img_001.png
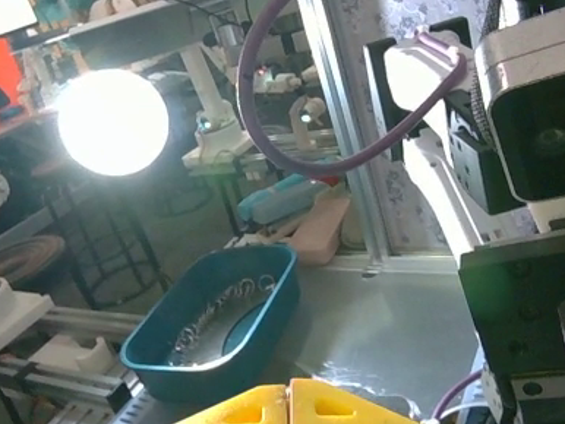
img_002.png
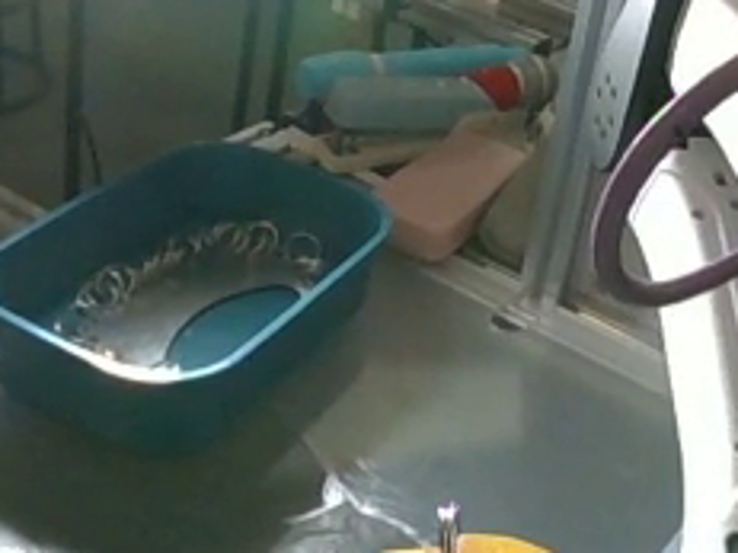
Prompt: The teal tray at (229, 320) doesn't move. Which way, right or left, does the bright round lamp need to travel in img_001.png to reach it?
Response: right

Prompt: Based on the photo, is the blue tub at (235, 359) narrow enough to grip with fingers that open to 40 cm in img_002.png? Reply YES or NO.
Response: YES.

